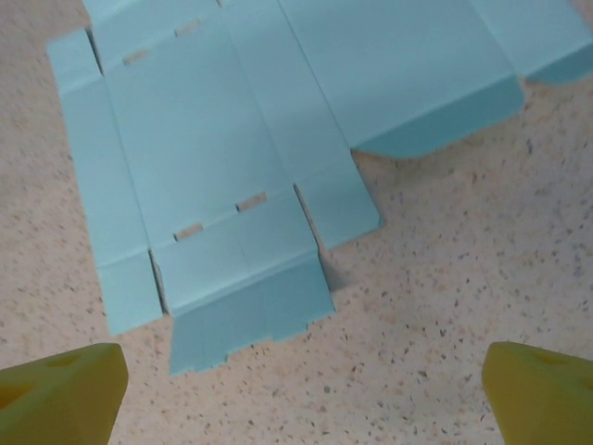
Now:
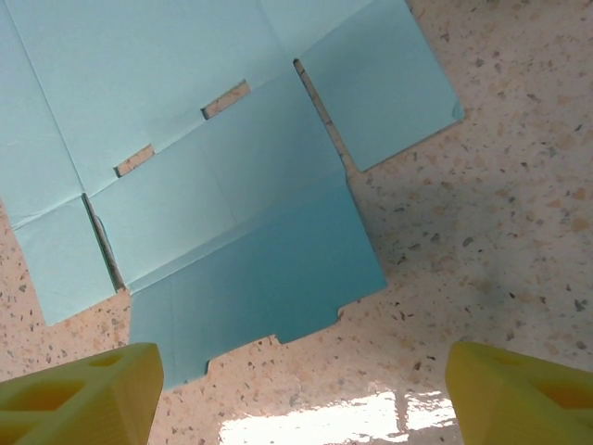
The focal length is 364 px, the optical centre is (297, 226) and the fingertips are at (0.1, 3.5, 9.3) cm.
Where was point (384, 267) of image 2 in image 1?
[338, 306]
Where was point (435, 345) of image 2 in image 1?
[365, 355]
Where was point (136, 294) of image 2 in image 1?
[176, 317]
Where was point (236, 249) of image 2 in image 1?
[248, 291]
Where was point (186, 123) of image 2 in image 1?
[225, 212]
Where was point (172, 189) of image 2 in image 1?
[211, 251]
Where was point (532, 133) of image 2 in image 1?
[418, 237]
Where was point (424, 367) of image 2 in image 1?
[358, 370]
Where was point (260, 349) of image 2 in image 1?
[256, 358]
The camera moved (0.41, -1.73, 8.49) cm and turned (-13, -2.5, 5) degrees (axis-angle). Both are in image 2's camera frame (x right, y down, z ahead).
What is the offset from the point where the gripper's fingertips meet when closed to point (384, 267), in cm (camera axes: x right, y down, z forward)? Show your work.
Same point in image 1: (338, 306)
Lens distortion: small
Without the rotation = (338, 306) rotated by (13, 2.5, -5) degrees = (356, 218)
Parallax in y = 218 - 267 = -49 px
Pixels from centre = 218 - 226 = -8 px
Depth = (focal length * move down - pixels from centre * move ahead) / parallax = (364 * (-1.73) - (-8) * 8.49) / (-49) = (-629.72 - (-67.92)) / (-49) = -561.8 / (-49) = 11.5 cm
Right of the camera = (x - centre x) * depth / focal length = (384 - 297) * 11.5 / 364 = 2.7 cm
Down from the camera = (y - centre y) * depth / focal length = (267 - 226) * 11.5 / 364 = 1.3 cm
Offset = (right, down, depth) - fingertips = (2.7, 1.3, 11.5) - (0.1, 3.5, 9.3) = (2.6, -2.2, 2.2) cm
Between the fingers? no
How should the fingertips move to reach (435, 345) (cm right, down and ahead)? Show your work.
Same point in image 1: (365, 355)
Lens distortion: small
Without the rotation = (365, 355) rotated by (13, 2.5, -5) degrees = (385, 262)
Parallax in y = 262 - 345 = -83 px
Pixels from centre = 262 - 226 = 36 px
Depth = (focal length * move down - pixels from centre * move ahead) / parallax = (364 * (-1.73) - 36 * 8.49) / (-83) = (-629.72 - 305.64) / (-83) = -935.36 / (-83) = 11.3 cm
Right of the camera = (x - centre x) * depth / focal length = (435 - 297) * 11.3 / 364 = 4.3 cm
Down from the camera = (y - centre y) * depth / focal length = (345 - 226) * 11.3 / 364 = 3.7 cm
Offset = (right, down, depth) - fingertips = (4.3, 3.7, 11.3) - (0.1, 3.5, 9.3) = (4.2, 0.2, 2.0) cm
Between the fingers? no
